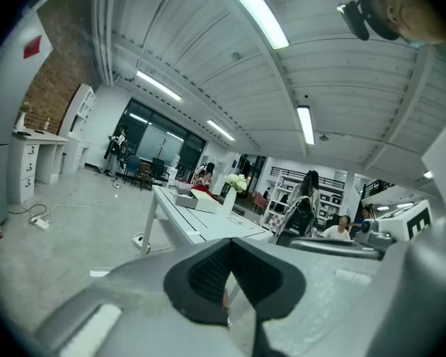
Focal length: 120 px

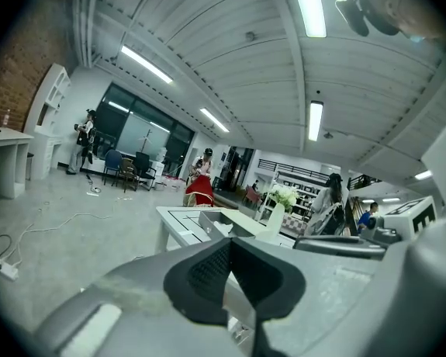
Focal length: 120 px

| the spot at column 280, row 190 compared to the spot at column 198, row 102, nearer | the spot at column 280, row 190 |
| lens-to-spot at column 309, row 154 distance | 3.12 m |
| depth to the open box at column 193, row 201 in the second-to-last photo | 0.66 m |
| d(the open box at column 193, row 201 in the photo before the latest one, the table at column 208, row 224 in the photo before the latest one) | 0.18 m |
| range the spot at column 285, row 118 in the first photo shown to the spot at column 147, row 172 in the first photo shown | 3.96 m |
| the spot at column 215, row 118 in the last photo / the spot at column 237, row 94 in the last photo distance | 0.96 m |
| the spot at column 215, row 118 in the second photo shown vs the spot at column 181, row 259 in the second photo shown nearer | the spot at column 181, row 259 in the second photo shown |
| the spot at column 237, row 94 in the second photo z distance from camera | 2.22 m |
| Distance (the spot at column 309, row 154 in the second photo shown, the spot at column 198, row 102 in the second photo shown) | 3.74 m |
